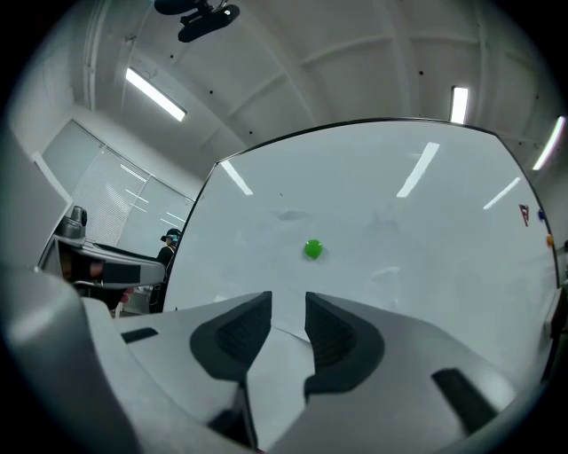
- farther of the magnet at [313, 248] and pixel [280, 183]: Pixel [280, 183].
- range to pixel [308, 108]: 183 cm.
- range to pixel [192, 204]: 270 cm.
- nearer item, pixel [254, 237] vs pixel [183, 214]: Pixel [254, 237].
